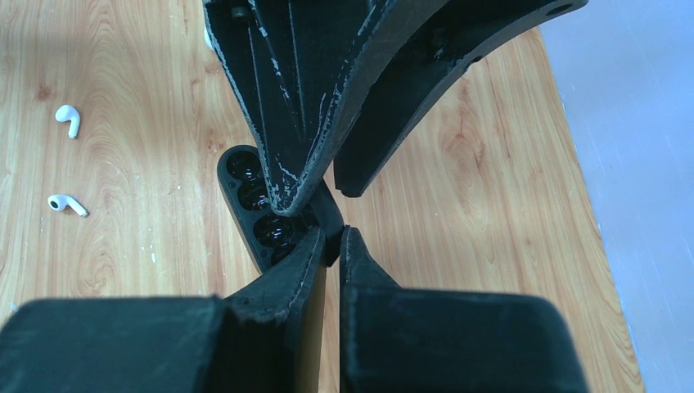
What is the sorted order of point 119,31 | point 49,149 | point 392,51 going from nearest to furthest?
point 392,51
point 49,149
point 119,31

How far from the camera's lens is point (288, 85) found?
11.2 centimetres

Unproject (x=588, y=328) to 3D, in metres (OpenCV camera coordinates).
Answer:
(0.272, 0.149, 0.386)

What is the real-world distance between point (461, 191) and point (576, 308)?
18.2 centimetres

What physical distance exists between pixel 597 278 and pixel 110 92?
0.570 m

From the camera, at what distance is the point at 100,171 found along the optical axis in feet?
1.103

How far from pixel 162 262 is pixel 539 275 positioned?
39.5 centimetres

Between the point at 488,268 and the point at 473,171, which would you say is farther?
the point at 473,171

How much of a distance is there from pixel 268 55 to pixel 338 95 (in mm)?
31

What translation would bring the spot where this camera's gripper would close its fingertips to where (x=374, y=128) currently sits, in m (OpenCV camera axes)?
(0.019, -0.046, 0.000)

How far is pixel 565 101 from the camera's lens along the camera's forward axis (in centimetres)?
44.7

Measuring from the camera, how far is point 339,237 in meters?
0.134

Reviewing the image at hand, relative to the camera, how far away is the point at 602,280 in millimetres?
403

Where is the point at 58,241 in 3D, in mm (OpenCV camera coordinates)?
(-259, 43, 316)

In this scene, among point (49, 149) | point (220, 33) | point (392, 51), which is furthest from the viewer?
point (49, 149)

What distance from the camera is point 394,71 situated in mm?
136

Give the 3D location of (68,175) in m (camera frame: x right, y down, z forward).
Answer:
(-0.262, -0.018, 0.330)

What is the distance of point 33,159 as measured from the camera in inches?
12.93

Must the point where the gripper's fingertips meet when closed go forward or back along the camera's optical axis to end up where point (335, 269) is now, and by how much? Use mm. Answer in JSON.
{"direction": "back", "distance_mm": 55}

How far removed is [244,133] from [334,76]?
293mm

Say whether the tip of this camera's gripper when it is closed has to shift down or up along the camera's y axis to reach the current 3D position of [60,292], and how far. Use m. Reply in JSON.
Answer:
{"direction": "down", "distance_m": 0.069}

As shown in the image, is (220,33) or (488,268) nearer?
(220,33)

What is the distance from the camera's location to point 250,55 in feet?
0.395

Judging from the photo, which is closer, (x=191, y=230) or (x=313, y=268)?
(x=313, y=268)

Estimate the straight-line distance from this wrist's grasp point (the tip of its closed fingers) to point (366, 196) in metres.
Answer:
0.230

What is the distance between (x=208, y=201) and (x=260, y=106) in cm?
25.0

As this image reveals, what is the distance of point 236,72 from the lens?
12.4 centimetres
